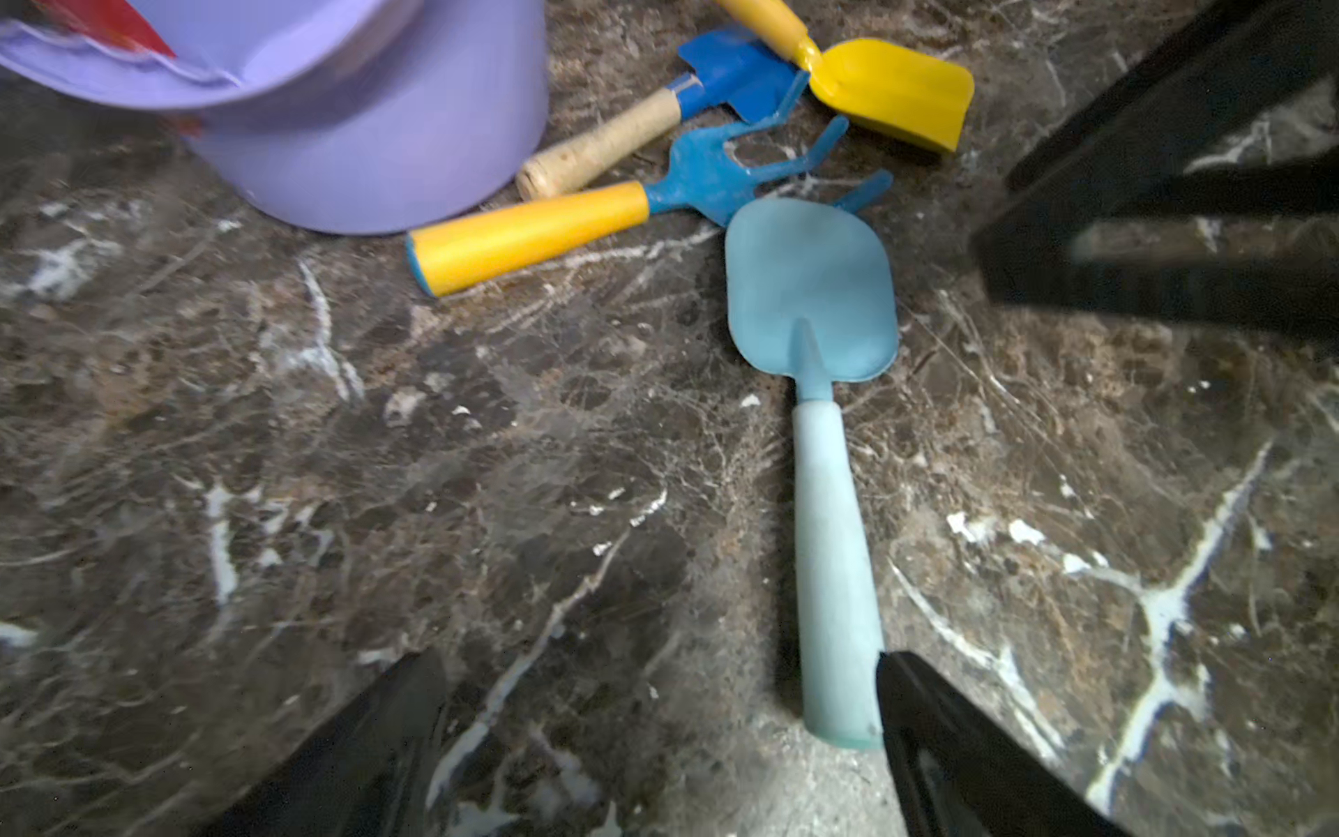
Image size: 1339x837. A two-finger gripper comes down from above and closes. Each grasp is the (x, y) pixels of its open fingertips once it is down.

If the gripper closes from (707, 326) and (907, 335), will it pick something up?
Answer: Yes

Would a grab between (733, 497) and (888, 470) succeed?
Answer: Yes

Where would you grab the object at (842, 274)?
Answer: [[762, 421], [856, 422]]

